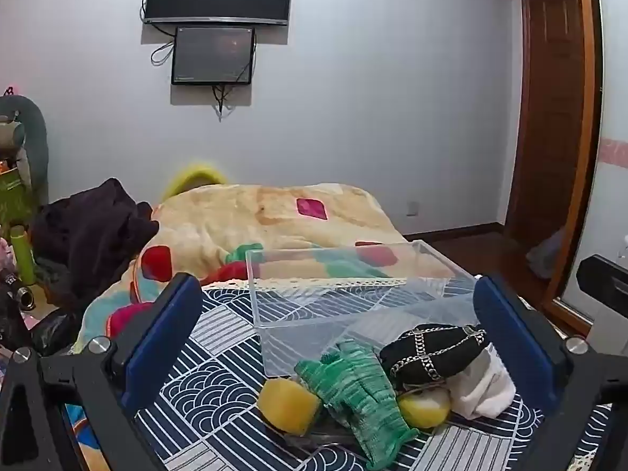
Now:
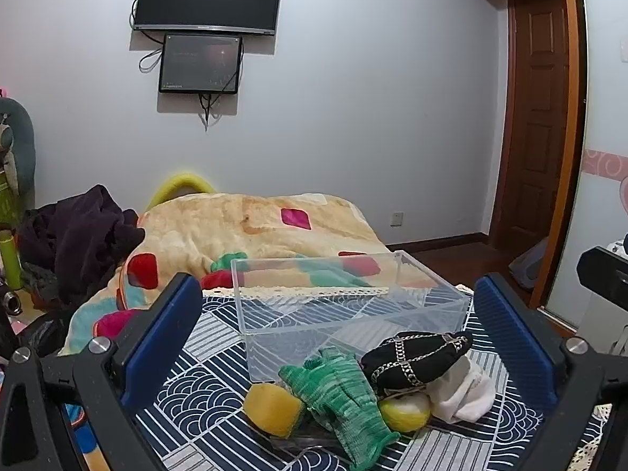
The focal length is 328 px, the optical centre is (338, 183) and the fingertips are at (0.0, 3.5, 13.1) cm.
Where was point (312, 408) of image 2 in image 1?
[329, 405]
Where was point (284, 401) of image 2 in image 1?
[299, 397]
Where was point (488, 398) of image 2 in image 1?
[508, 393]
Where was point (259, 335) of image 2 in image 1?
[274, 328]
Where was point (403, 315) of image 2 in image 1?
[422, 307]
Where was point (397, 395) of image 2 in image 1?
[416, 390]
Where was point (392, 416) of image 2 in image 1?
[411, 412]
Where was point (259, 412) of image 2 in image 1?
[273, 409]
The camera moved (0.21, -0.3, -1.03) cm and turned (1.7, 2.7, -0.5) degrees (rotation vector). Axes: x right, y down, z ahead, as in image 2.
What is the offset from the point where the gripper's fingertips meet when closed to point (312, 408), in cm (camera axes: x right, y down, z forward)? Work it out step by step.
Match in image 1: (329, 405)
Lens distortion: too large to triangulate
Estimated depth ≈ 19.8 cm
Right of the camera ≈ -1.9 cm
Down from the camera ≈ 16.5 cm
Offset = (right, down, depth) - fingertips = (-1.9, 16.5, 19.8) - (0.0, 3.5, 13.1) = (-1.9, 13.0, 6.7) cm
Between the fingers? no
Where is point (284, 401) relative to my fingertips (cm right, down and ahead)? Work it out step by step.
Match in image 1: (299, 397)
Lens distortion: too large to triangulate
Estimated depth ≈ 19.7 cm
Right of the camera ≈ -4.0 cm
Down from the camera ≈ 15.8 cm
Offset = (right, down, depth) - fingertips = (-4.0, 15.8, 19.7) - (0.0, 3.5, 13.1) = (-4.0, 12.3, 6.6) cm
Between the fingers? no
